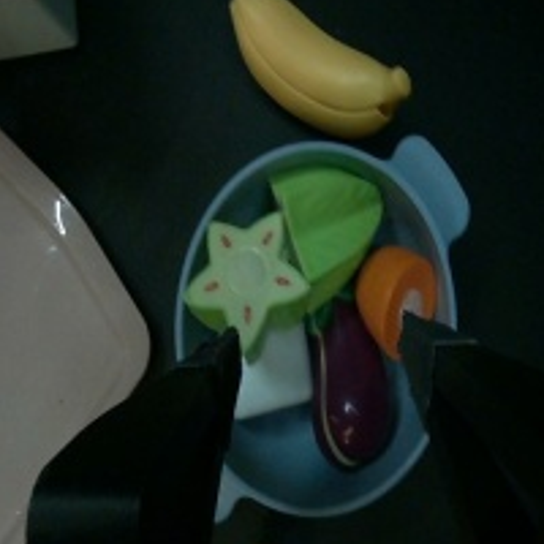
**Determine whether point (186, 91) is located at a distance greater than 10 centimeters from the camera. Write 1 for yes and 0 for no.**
1

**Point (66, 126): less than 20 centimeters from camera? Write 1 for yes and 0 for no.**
0

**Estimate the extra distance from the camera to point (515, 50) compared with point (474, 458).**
It's 13.6 centimeters deeper.

